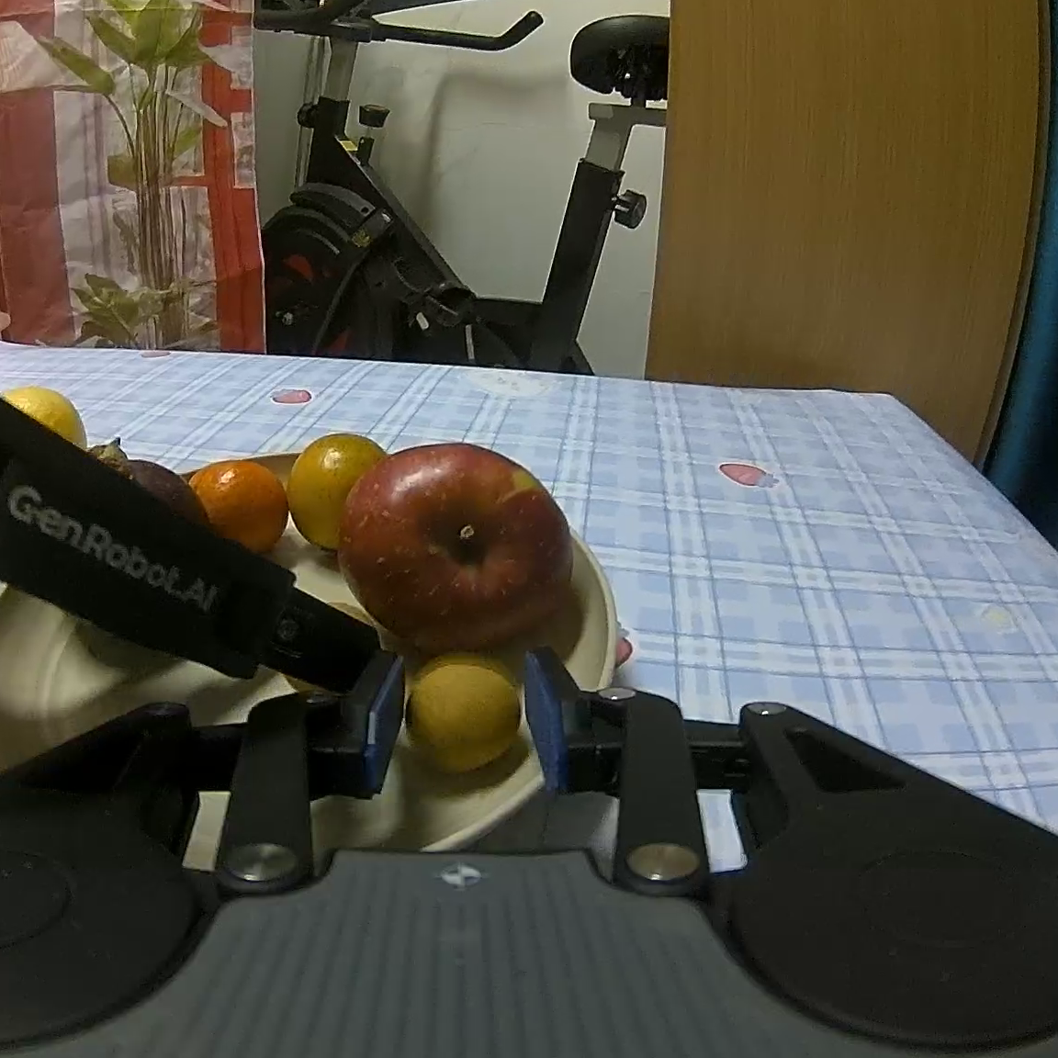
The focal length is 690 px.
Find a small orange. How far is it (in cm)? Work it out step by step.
Pixel: (242, 499)
Edges: (224, 461), (268, 549)
Apparent span = sqrt((268 - 224)^2 + (549 - 461)^2) = 98 px
True span ≈ 3.6 cm
Distance = focal length * true span / apparent span = 690 * 3.6 / 98 = 25.3 cm
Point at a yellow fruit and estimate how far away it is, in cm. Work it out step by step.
Pixel: (324, 474)
Edges: (300, 533), (352, 434)
Apparent span = sqrt((352 - 300)^2 + (533 - 434)^2) = 112 px
True span ≈ 4.1 cm
Distance = focal length * true span / apparent span = 690 * 4.1 / 112 = 25.3 cm
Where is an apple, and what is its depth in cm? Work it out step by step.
Pixel: (452, 544)
Edges: (338, 555), (570, 539)
Apparent span = sqrt((570 - 338)^2 + (555 - 539)^2) = 233 px
True span ≈ 6.7 cm
Distance = focal length * true span / apparent span = 690 * 6.7 / 233 = 19.8 cm
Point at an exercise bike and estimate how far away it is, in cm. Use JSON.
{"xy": [354, 275], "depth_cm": 121.6}
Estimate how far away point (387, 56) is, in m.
1.346
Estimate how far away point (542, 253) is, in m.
1.320
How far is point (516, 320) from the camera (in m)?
1.101
